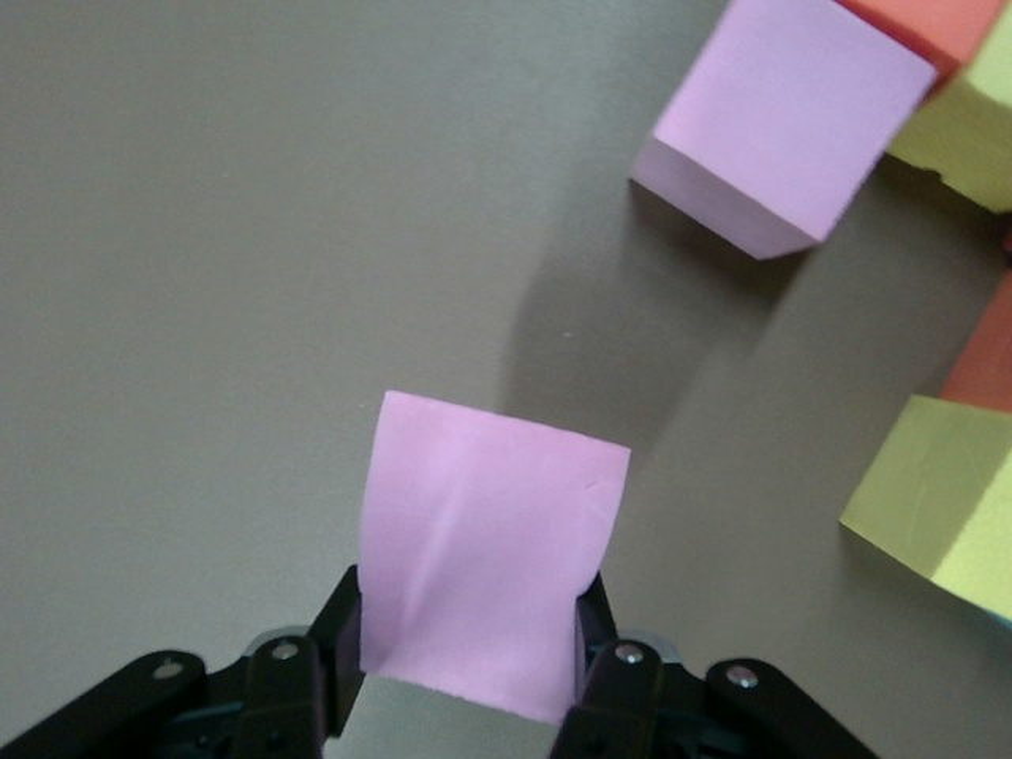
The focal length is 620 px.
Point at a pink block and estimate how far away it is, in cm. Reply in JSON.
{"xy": [490, 509], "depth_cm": 14.0}
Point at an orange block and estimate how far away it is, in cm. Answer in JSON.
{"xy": [943, 30], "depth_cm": 17.9}
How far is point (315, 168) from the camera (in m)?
0.26
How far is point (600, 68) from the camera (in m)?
0.24
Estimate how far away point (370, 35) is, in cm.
24.8
